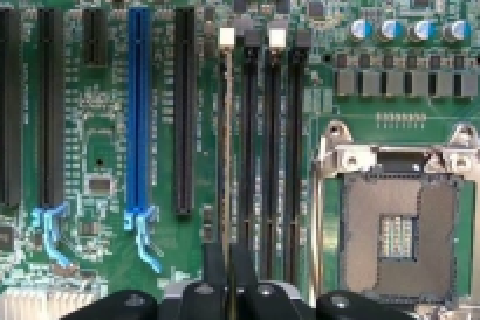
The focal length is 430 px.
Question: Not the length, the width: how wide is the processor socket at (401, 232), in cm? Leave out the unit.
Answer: 4.9

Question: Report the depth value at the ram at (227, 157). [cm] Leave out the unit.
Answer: 19.2

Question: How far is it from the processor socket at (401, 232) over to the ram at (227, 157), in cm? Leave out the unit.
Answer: 8.6

